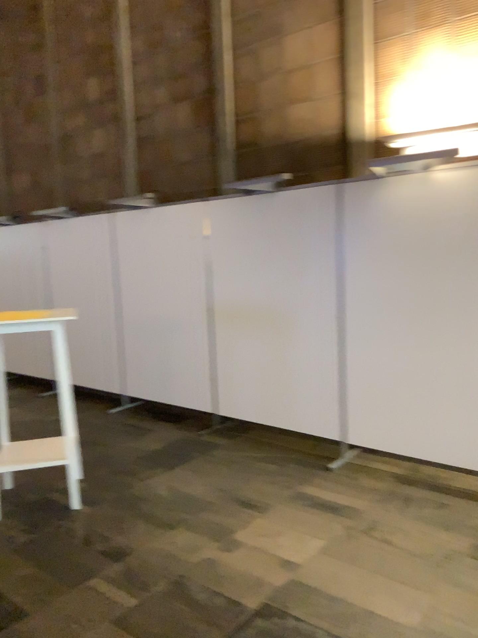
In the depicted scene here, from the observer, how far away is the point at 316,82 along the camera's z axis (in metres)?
3.83

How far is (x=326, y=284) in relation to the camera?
146 inches

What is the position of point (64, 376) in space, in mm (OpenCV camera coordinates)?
(-1041, 351, 3135)

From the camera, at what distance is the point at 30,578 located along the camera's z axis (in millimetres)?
2502

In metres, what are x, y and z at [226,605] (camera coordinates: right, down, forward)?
(-0.06, 1.23, 2.25)

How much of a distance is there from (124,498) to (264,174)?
2620 mm

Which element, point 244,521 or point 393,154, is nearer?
point 244,521

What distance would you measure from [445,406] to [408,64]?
219cm

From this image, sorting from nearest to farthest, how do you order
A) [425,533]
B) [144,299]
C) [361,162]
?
[425,533] < [361,162] < [144,299]

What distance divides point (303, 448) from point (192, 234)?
1971mm

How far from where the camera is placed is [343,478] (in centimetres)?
346

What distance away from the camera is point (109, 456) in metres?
3.97

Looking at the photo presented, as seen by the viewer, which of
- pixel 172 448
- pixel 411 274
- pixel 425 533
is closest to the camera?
pixel 425 533

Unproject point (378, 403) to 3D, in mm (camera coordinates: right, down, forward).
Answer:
(935, 584, 3564)

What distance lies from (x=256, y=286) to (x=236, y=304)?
252 mm

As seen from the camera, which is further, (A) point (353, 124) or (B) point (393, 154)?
(A) point (353, 124)

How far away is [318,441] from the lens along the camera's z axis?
4074 millimetres

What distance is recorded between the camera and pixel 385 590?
2.32m

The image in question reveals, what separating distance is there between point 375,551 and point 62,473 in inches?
87.6

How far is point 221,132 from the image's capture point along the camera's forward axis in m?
4.44

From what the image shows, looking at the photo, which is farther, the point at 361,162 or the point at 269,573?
the point at 361,162

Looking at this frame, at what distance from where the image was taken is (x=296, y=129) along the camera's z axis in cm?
398

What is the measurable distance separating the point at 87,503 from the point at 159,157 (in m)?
3.13
